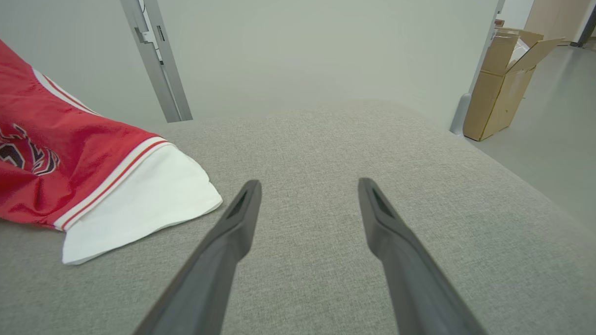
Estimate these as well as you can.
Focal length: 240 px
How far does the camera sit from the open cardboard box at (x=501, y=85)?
91.3cm
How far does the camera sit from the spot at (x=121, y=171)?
26.0cm
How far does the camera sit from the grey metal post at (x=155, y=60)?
63.2cm
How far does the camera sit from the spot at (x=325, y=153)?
32.3cm
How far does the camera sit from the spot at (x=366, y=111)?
45.1cm
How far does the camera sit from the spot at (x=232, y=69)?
68.3cm
